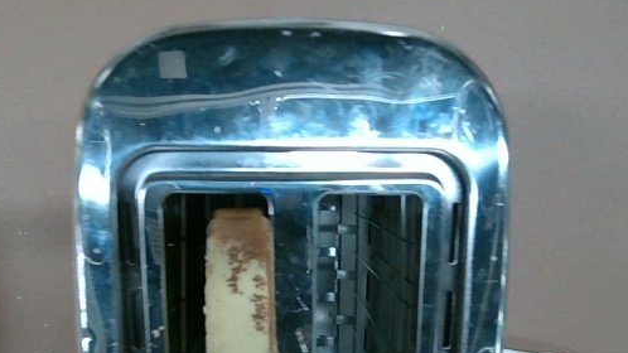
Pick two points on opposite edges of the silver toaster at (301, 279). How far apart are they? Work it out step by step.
Real span ≈ 14.8 cm
Edges: (79, 277), (505, 282)
Span in pixels = sqrt((505 - 79)^2 + (282 - 277)^2) = 426 px
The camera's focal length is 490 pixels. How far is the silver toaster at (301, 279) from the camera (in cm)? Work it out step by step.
Distance from the camera = focal length * real span / span in pixels = 490 * 14.8 / 426 = 17.0 cm
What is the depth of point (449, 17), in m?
0.323
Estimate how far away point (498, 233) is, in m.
0.168
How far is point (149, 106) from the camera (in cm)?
15.6
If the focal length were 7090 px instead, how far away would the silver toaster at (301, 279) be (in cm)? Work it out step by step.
Distance from the camera = focal length * real span / span in pixels = 7090 * 14.8 / 426 = 246.3 cm
